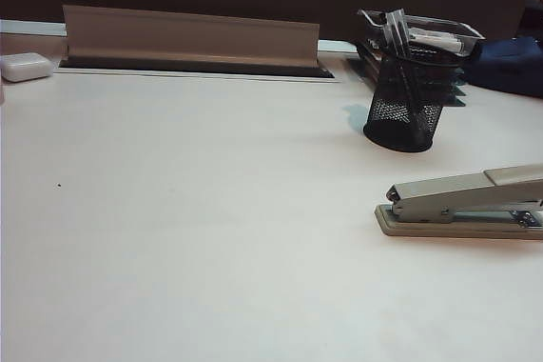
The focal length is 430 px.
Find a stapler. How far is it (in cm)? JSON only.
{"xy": [495, 203], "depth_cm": 35.7}
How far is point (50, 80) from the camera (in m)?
0.519
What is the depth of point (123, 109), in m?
0.481
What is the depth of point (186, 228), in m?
0.329
